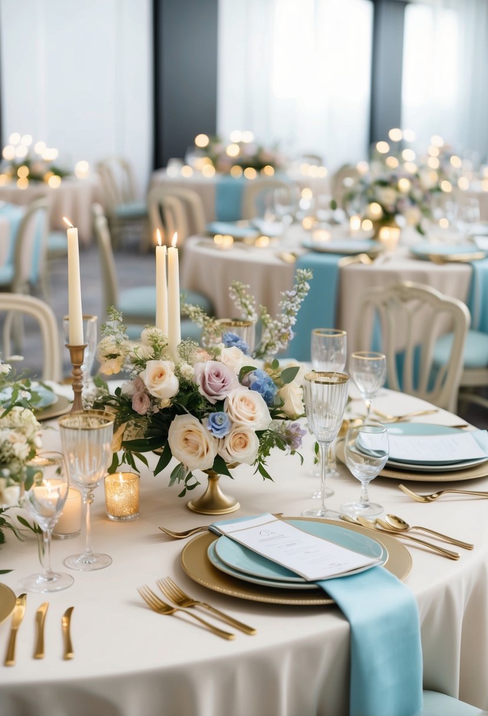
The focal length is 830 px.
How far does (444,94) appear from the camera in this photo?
50.5 feet

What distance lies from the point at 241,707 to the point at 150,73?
11.3 metres

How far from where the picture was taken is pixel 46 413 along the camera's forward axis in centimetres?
193

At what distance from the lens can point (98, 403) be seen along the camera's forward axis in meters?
1.44

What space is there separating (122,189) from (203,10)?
3.13 m

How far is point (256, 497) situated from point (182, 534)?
224 millimetres

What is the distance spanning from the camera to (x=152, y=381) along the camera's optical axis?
52.9 inches

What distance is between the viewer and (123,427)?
141cm

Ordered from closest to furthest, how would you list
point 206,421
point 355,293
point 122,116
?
point 206,421 < point 355,293 < point 122,116

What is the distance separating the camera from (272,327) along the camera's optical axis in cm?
155

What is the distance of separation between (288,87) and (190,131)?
2.43 m

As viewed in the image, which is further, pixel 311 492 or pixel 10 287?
pixel 10 287

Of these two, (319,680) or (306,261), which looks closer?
(319,680)

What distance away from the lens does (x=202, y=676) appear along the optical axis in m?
1.03

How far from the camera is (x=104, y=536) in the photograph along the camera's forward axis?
54.1 inches

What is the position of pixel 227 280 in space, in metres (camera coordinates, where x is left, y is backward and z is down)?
(0.08, -4.19, -0.39)

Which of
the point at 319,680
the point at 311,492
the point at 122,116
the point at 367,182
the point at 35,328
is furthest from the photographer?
the point at 122,116

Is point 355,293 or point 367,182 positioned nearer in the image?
point 355,293

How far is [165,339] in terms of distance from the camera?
4.65 feet

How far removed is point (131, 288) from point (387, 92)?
27.3 feet

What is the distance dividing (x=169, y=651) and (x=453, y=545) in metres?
0.53

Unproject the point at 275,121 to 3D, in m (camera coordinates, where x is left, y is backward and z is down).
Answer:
(-0.50, -13.23, -3.76)

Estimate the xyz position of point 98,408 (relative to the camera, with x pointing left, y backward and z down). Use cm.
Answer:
(25, -143, 9)
